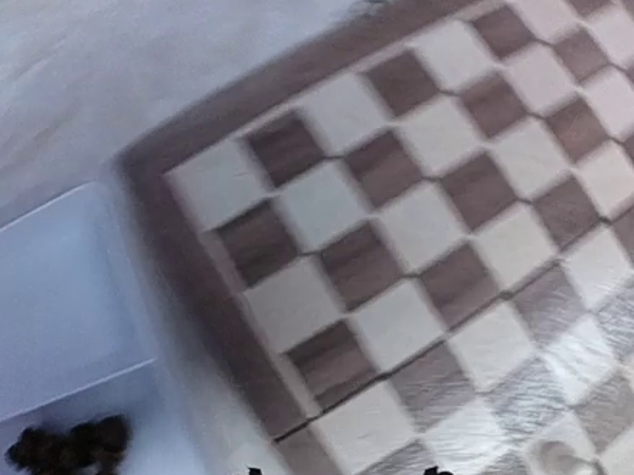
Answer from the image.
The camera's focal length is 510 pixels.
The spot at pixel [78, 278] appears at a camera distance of 9 inches.
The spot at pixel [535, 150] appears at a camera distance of 8 inches.
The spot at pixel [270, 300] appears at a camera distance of 8 inches.
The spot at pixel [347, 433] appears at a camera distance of 8 inches.
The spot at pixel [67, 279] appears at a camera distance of 9 inches.
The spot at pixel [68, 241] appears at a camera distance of 9 inches.
